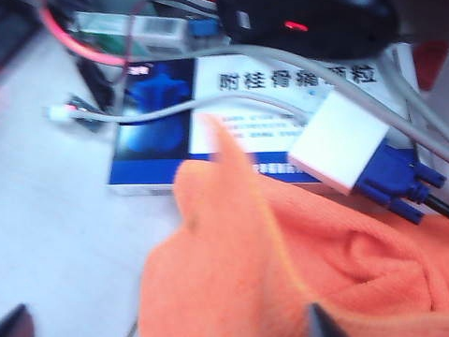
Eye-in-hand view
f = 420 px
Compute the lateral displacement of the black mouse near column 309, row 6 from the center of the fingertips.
Close to 6 centimetres to the right.

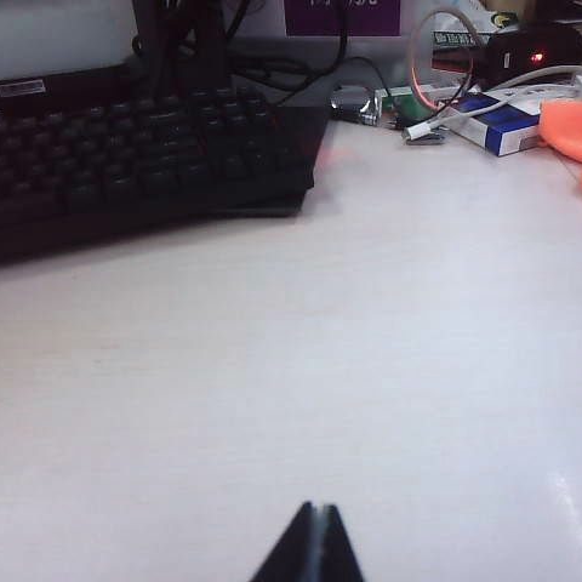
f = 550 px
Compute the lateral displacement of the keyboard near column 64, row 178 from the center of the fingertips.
Close to 20 centimetres to the left.

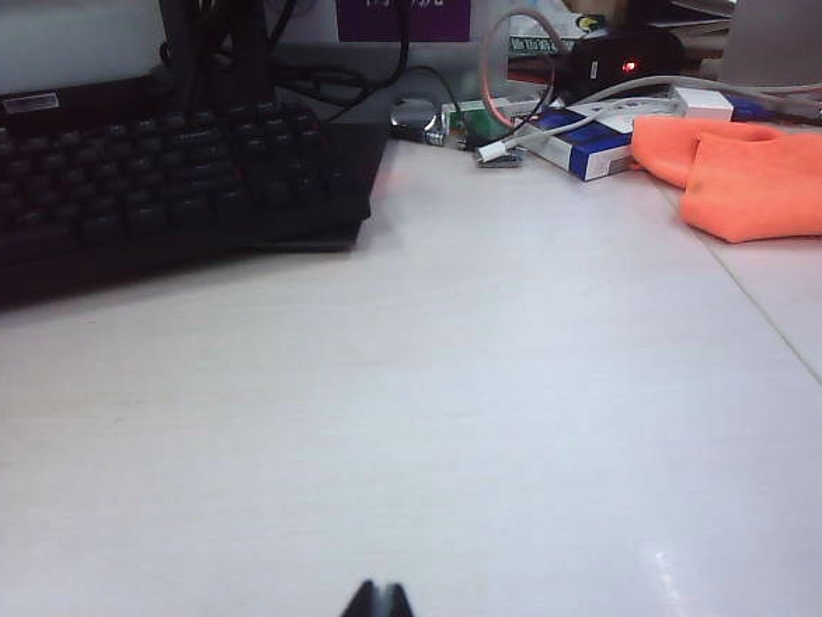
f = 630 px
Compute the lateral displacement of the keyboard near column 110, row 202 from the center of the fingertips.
Close to 19 centimetres to the left.

